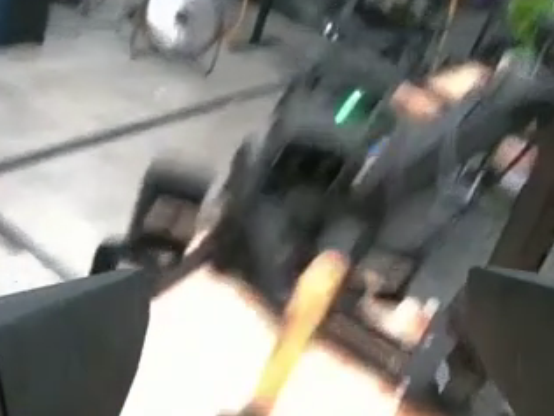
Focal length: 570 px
Measured from the camera, the spot at pixel x=425, y=371 is 0.71 m away.
The depth at the spot at pixel x=88, y=81 is 3.22 m.
The spot at pixel x=49, y=188 and the spot at pixel x=2, y=113 are 0.65 m apart.
